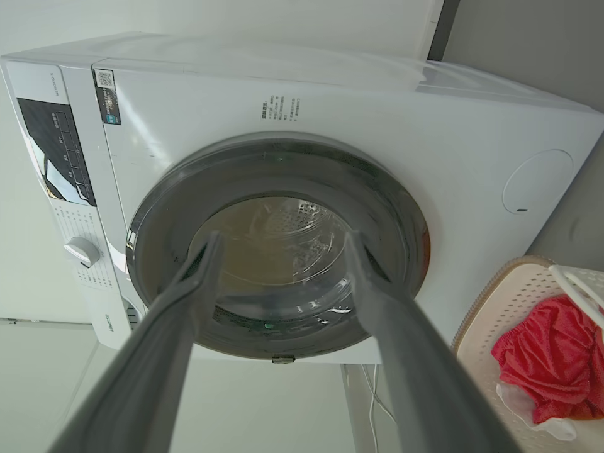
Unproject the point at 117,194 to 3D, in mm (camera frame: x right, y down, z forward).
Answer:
(-276, -47, 444)

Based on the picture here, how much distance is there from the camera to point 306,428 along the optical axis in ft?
4.131

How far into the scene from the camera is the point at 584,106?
48.1cm

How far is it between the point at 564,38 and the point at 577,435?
0.645m

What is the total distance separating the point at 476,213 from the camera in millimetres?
522

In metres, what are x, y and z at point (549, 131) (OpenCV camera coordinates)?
(0.348, -0.134, 0.451)

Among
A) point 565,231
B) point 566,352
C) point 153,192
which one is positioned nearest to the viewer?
point 153,192

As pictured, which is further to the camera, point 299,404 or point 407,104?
point 299,404

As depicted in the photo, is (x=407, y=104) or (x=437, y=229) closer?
(x=407, y=104)

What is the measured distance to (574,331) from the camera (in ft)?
1.473

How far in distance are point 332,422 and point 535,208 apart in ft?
3.850

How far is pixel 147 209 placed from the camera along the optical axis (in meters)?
0.410

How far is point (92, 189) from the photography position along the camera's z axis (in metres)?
0.438

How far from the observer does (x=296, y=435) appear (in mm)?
1233

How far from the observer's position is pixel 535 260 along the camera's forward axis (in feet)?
1.393

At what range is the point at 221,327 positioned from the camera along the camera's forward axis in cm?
61.0

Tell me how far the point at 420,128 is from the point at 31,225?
1.318 metres

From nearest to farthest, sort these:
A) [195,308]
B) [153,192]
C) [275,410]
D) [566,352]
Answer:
[195,308], [153,192], [566,352], [275,410]

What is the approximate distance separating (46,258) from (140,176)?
1079 millimetres

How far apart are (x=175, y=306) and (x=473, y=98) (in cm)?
46.2

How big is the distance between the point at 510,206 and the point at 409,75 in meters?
0.267

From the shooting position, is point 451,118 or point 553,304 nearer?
point 451,118

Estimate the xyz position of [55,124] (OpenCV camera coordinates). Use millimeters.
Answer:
(-325, -135, 381)
